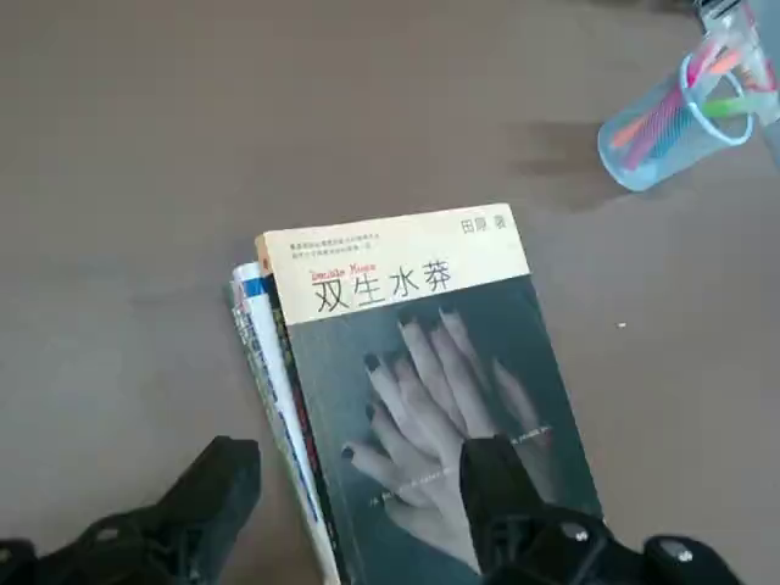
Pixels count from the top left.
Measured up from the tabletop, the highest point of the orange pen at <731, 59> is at 0.12 metres.
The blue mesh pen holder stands 0.10 metres high.
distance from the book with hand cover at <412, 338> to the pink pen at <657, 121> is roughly 0.33 metres
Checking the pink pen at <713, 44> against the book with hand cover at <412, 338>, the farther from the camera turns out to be the pink pen.
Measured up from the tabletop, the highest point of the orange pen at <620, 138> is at 0.04 metres.
